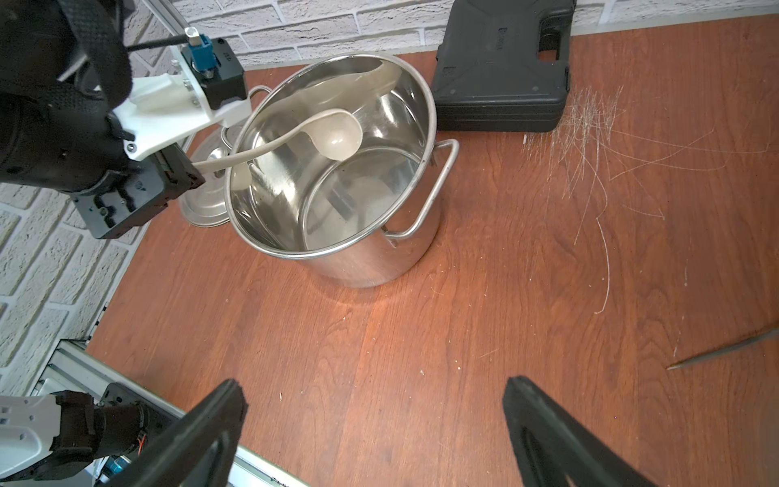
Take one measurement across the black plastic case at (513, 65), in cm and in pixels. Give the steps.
Actual span ≈ 18.5 cm
Edges: (437, 64), (569, 66)
Span in pixels = √((569 - 437)² + (66 - 64)²) = 132 px
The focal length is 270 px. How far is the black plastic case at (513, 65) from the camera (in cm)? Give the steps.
Depth = focal length · actual span / span in pixels = 270 · 18.5 / 132 = 37.8 cm
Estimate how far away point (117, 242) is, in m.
0.653
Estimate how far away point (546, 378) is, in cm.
30.9
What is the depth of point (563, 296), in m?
0.332
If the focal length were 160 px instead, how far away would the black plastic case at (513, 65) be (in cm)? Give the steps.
Depth = focal length · actual span / span in pixels = 160 · 18.5 / 132 = 22.4 cm
